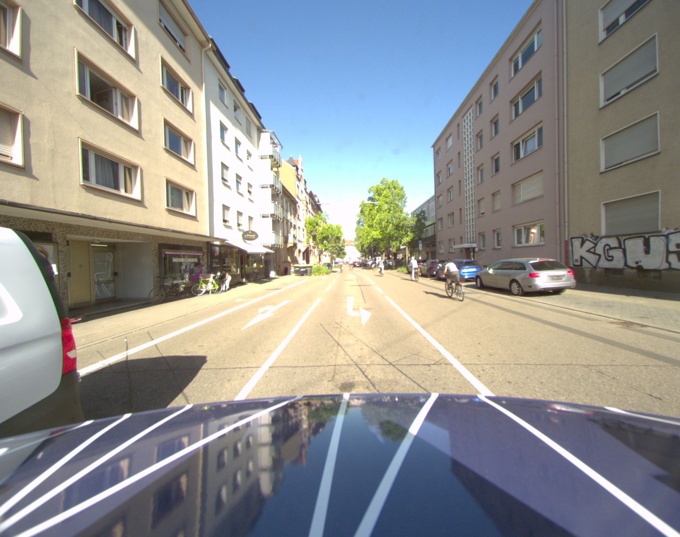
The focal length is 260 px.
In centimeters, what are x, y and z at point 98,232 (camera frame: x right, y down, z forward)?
(-795, -119, 881)

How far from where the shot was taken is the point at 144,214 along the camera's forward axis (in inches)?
425

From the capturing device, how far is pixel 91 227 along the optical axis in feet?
26.2

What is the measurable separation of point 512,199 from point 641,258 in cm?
859

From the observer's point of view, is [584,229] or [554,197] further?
[554,197]

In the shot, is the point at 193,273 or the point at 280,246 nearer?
the point at 193,273

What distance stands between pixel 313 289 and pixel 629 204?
49.1 ft

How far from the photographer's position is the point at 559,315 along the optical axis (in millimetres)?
7382

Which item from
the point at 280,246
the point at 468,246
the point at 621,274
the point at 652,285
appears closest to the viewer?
the point at 652,285

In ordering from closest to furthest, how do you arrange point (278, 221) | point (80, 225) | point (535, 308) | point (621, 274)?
point (80, 225)
point (535, 308)
point (621, 274)
point (278, 221)

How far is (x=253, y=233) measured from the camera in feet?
66.0

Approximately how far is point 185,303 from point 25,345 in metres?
11.4

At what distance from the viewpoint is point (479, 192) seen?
69.9ft

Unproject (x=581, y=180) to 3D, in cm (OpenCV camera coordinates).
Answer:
(1124, -408, 1177)

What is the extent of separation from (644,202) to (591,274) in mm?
3487

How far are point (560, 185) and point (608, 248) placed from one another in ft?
13.0

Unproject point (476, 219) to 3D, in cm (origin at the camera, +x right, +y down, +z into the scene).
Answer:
(1167, -418, 2194)

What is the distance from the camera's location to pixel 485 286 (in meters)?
12.5

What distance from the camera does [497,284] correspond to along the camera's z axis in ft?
37.3

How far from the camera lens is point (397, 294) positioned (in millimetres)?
12433

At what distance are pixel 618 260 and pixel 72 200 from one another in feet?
64.1

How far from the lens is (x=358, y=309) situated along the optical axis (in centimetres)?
888

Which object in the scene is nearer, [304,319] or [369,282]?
[304,319]
